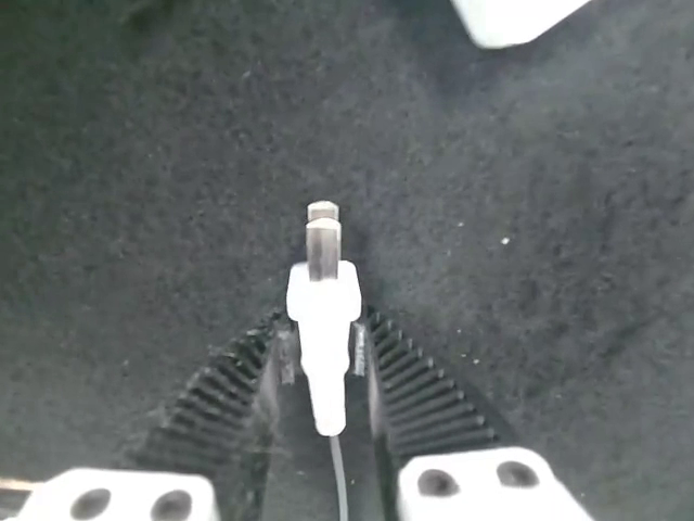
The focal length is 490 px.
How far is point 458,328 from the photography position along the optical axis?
122 mm

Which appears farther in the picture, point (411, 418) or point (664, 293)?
point (664, 293)

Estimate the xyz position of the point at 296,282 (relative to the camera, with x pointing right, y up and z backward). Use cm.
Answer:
(-1.0, -0.7, -11.2)

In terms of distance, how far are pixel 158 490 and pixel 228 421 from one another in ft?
0.063

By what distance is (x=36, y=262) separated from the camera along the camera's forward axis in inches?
4.35

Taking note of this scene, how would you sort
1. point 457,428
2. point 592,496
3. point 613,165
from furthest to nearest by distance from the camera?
point 592,496, point 613,165, point 457,428

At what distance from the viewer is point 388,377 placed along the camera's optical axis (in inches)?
3.90

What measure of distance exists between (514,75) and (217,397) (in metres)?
0.087

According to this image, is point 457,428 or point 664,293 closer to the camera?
point 457,428

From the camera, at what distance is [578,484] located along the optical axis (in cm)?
14.3

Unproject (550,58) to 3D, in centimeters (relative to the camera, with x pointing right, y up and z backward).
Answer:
(4.3, 4.0, -10.1)

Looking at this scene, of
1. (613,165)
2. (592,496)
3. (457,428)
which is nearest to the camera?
(457,428)

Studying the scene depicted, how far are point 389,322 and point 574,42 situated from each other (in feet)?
0.230

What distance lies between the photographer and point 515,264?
0.117 m

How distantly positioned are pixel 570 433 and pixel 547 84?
9.3 centimetres

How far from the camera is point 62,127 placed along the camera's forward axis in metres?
0.100

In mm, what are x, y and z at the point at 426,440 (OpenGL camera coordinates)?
(15, -32, -85)

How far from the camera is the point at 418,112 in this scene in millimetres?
103

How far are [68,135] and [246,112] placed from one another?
3.7 centimetres

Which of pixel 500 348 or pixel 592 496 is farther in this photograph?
pixel 592 496

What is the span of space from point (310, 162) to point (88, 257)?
0.178 ft

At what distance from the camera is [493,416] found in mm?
89

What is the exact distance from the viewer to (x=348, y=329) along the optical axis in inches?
4.53
